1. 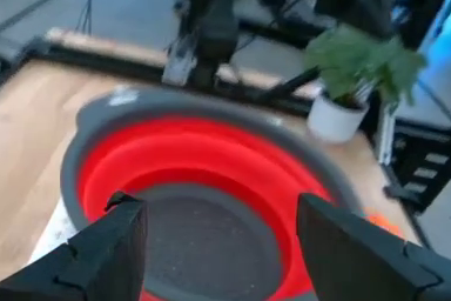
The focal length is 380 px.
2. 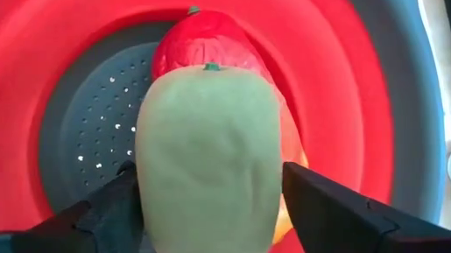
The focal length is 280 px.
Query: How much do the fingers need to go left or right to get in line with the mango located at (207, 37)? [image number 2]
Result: Left 0.2 cm.
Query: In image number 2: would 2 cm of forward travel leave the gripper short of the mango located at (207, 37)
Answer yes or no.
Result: Yes.
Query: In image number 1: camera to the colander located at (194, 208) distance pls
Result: Around 33.7 cm.
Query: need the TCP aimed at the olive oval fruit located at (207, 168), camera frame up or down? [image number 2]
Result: Up.
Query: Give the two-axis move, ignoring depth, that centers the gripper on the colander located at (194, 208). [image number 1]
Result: Left 0.3 cm, down 11.7 cm.
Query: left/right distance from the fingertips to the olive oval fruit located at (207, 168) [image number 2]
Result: Left 0.4 cm.
